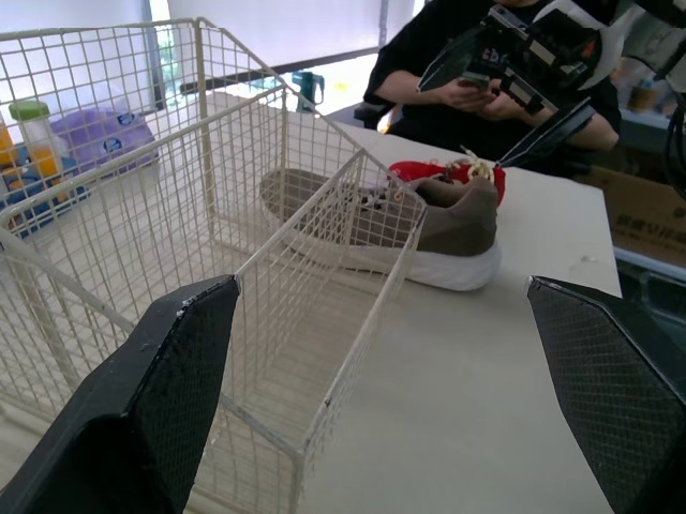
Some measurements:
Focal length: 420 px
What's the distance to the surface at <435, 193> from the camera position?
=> around 0.452 m
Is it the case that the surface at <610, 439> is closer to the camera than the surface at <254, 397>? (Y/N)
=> Y
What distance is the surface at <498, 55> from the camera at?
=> around 0.327 m
